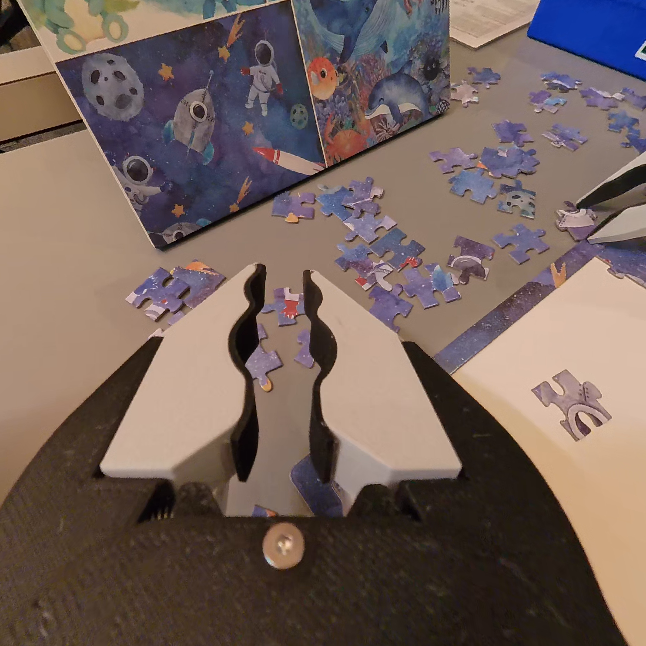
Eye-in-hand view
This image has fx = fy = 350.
From the lens, the upright picture box at pixel x=252, y=106 is about 228mm away.
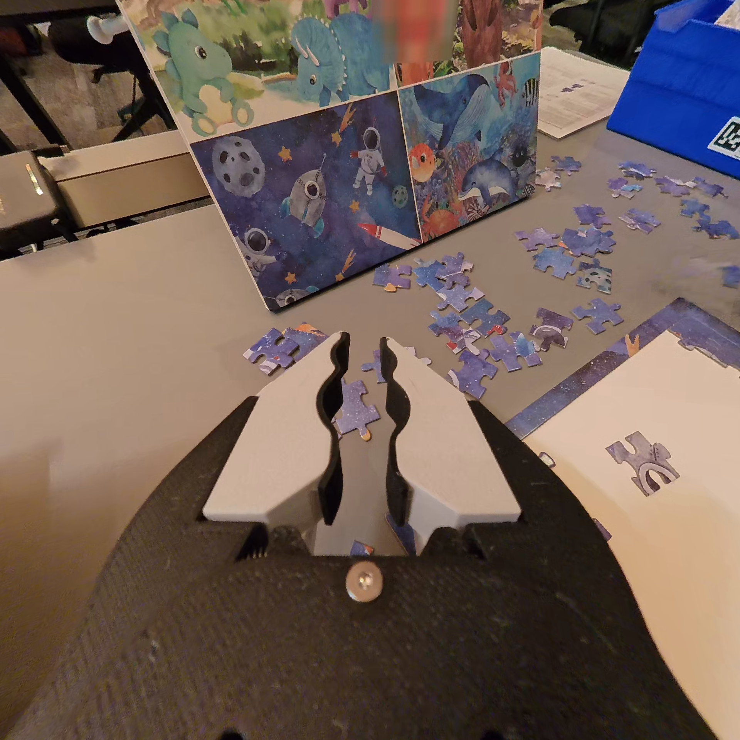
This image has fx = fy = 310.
From the lens, the blue bin at pixel x=680, y=88 is about 344mm away.
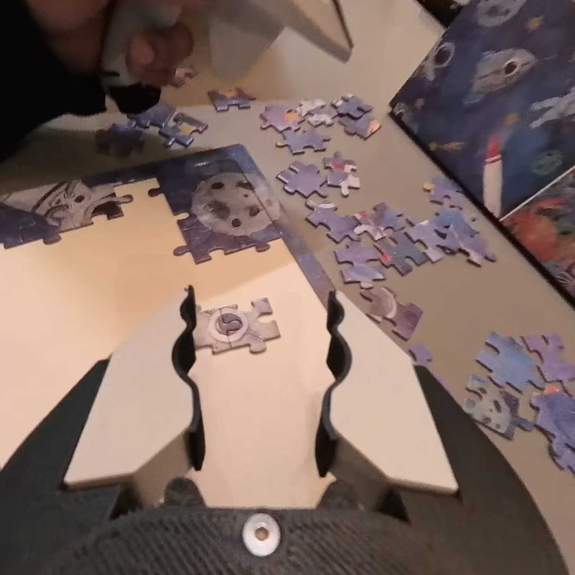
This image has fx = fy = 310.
From the lens, point x=306, y=478 is about 151mm away.
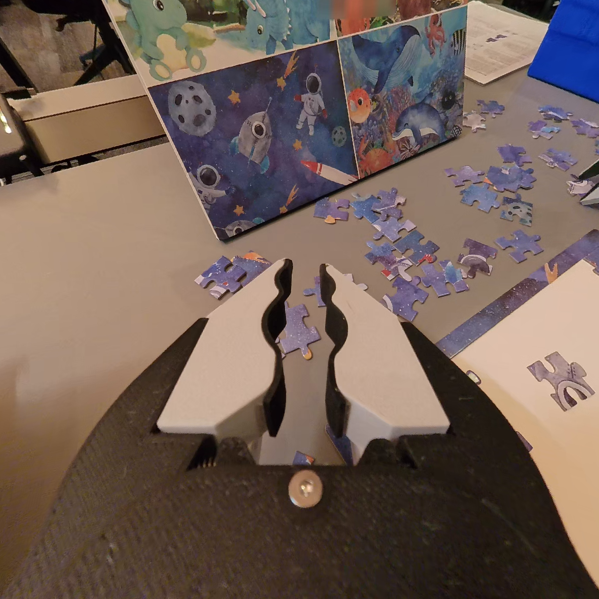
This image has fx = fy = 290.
From the lens, point x=353, y=245 is about 246mm away.
